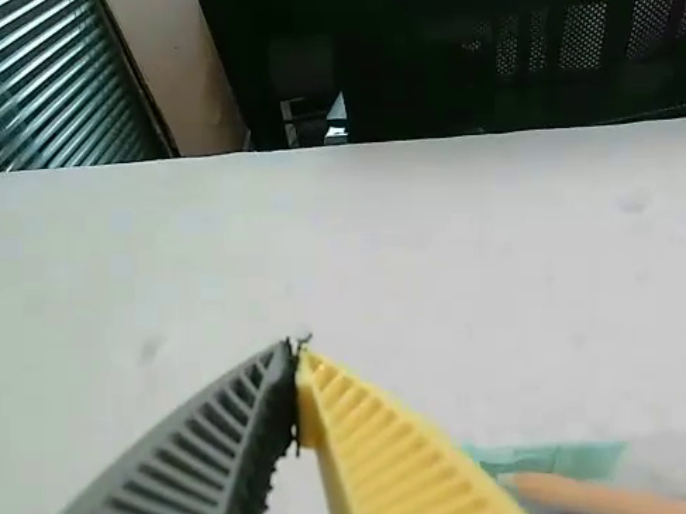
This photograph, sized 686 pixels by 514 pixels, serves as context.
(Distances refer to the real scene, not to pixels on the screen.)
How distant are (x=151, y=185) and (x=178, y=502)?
38.3 cm

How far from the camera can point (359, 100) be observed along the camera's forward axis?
0.62m

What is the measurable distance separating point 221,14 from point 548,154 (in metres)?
1.11

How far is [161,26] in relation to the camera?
100.0cm

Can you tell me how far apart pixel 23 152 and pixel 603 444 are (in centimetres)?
71.1

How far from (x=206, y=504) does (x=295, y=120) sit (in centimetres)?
155.8

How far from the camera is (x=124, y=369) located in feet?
1.00

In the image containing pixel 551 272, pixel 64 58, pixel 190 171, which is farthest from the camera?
pixel 64 58

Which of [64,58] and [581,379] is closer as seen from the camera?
[581,379]

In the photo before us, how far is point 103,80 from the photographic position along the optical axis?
872mm

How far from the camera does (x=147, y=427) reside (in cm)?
27.5

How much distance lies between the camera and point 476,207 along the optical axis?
0.38 m

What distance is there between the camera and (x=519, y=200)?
1.242 ft

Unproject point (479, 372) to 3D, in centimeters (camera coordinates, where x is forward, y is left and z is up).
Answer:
(27.7, -5.9, -5.0)

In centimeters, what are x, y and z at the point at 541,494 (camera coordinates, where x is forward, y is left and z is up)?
(22.3, -6.9, -8.3)

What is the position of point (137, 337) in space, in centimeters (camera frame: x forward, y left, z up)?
(32.2, 10.4, -4.1)

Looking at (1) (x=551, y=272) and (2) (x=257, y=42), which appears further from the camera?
(2) (x=257, y=42)

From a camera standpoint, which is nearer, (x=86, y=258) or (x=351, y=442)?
(x=351, y=442)

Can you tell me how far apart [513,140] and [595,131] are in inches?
2.12

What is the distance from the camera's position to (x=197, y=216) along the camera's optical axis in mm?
406

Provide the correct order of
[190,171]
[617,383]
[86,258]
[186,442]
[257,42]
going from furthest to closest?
[257,42]
[190,171]
[86,258]
[617,383]
[186,442]

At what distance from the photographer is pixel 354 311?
1.044 ft

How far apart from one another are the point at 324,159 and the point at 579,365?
23.7 centimetres
